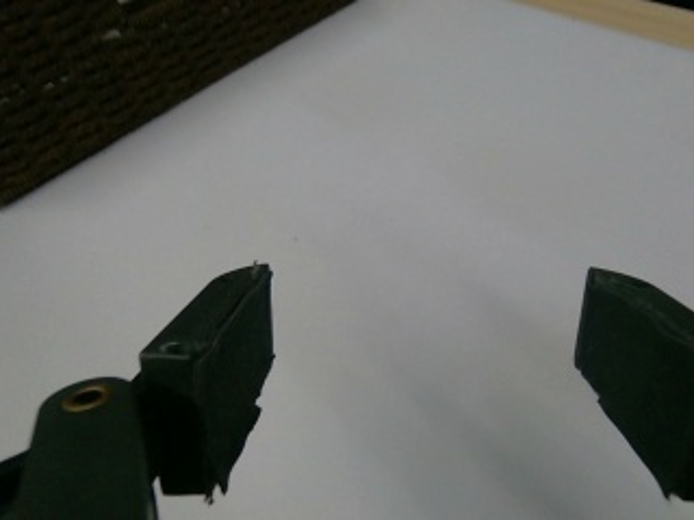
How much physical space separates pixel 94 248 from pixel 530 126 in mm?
286

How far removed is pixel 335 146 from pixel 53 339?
0.661ft

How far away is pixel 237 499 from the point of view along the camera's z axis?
19.7 centimetres

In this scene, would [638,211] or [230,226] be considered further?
[230,226]

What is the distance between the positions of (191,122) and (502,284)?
0.266 m

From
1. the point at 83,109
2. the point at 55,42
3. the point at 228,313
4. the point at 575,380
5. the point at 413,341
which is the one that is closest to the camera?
the point at 228,313

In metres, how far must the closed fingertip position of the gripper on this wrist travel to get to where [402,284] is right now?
0.133

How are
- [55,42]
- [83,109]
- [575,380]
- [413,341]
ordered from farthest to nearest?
[83,109], [55,42], [413,341], [575,380]

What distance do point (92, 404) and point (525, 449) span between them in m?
0.170

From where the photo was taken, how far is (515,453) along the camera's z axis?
185mm

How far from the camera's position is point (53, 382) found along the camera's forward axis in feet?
0.820

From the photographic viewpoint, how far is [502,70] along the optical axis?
0.334 m

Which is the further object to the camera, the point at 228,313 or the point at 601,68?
the point at 601,68

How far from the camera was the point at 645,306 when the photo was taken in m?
0.078

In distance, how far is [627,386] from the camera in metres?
0.081

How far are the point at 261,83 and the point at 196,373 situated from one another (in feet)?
1.175

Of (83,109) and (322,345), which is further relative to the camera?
(83,109)

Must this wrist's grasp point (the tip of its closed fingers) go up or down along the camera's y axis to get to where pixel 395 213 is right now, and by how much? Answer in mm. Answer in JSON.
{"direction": "up", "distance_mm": 36}

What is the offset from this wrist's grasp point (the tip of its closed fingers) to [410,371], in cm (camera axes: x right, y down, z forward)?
(1.3, 4.3, 10.3)

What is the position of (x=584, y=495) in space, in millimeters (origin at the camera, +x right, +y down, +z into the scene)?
(90, 89, 172)

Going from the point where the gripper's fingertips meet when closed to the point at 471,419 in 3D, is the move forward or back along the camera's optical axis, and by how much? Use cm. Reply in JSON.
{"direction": "forward", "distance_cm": 8.5}

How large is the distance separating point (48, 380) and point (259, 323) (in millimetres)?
217

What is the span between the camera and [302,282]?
0.843 ft

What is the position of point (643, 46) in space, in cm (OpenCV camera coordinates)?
(21.0, -15.2, 31.9)

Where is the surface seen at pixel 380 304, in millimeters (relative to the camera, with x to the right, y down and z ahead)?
(17, 23, 240)

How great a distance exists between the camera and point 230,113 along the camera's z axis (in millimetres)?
366

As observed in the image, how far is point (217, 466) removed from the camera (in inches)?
2.88
